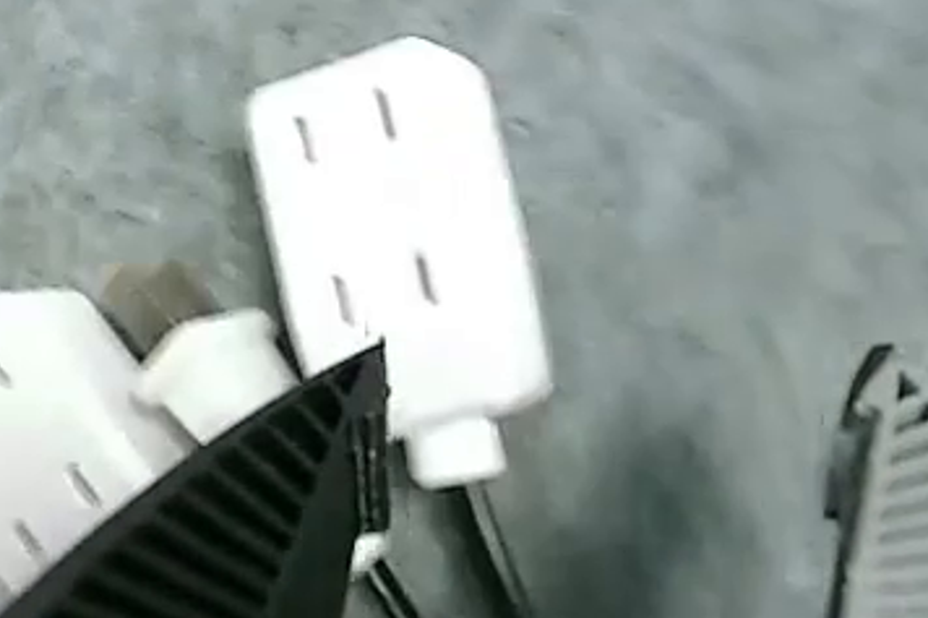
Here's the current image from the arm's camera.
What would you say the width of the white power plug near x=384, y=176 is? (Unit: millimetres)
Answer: 33 mm
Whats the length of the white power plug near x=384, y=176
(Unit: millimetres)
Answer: 57 mm
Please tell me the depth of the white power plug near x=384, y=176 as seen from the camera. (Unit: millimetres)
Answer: 152 mm
